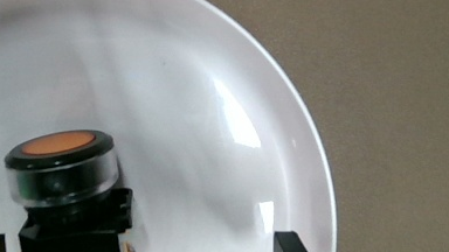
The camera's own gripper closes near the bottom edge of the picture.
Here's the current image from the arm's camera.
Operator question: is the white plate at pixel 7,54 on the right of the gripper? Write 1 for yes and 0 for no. 0
